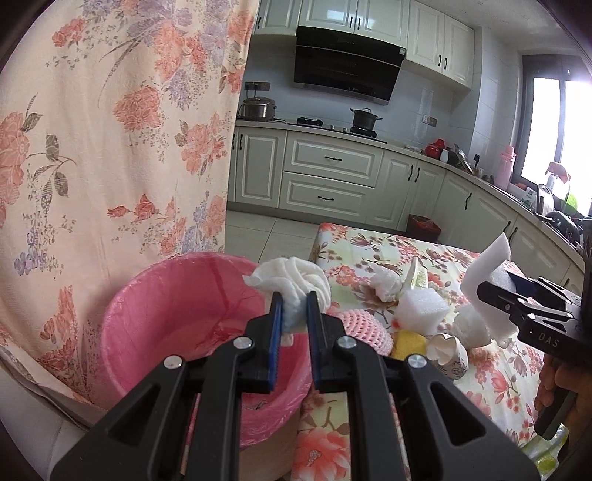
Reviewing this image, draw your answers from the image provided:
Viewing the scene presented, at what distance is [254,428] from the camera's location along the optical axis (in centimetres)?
12.6

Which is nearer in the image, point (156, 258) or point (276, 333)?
point (276, 333)

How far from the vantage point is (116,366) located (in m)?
0.149

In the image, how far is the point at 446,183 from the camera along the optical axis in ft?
4.962

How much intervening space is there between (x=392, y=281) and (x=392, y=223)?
1.617 meters

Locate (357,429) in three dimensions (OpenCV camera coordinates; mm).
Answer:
(16, 48, 43)

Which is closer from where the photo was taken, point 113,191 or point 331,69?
point 113,191

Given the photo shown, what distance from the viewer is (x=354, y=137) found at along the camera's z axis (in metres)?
1.495

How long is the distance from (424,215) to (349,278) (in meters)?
1.697

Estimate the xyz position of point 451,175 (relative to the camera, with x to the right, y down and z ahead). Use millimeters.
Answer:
(1246, -540, 1437)

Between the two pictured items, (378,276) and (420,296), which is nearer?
(420,296)

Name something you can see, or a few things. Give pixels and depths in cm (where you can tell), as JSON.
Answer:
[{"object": "white foam block", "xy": [420, 309], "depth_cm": 28.0}, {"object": "floral curtain", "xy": [110, 147], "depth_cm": 20.5}, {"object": "crumpled white tissue", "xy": [291, 283], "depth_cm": 12.0}, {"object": "pink foam net", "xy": [365, 327]}, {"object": "crushed paper cup", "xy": [449, 353], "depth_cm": 22.9}, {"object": "pink-lined trash bin", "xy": [177, 318], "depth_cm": 31.6}]

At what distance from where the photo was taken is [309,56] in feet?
4.721

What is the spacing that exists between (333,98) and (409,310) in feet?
6.885

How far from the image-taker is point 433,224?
1.610 metres

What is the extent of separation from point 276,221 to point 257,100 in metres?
1.029

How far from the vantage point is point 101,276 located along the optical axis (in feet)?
0.757

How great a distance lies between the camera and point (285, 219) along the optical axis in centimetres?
194.0
